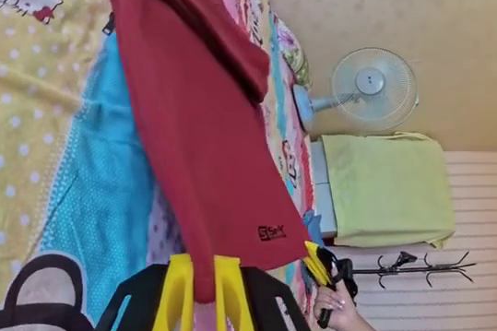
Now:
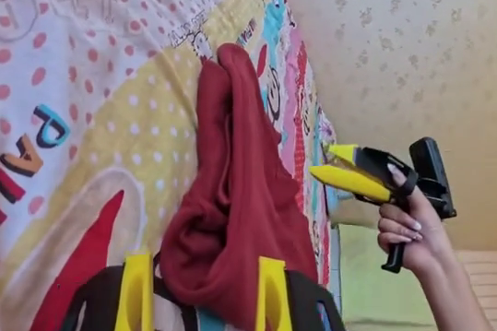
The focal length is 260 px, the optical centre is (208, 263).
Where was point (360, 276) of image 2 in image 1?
[351, 186]
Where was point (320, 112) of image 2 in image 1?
[276, 22]
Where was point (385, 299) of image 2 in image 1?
[382, 208]
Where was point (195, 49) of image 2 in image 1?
[22, 8]
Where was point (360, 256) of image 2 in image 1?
[348, 167]
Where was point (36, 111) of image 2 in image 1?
out of view
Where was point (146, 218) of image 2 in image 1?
out of view
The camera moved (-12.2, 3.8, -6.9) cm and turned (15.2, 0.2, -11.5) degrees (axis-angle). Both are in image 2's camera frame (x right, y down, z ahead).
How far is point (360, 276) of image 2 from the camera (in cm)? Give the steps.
In image 1: (351, 186)
Lens distortion: too large to triangulate
Estimated depth ~ 252.2 cm
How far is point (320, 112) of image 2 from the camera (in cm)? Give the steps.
In image 1: (276, 22)
Lens distortion: too large to triangulate
Estimated depth ~ 154.9 cm
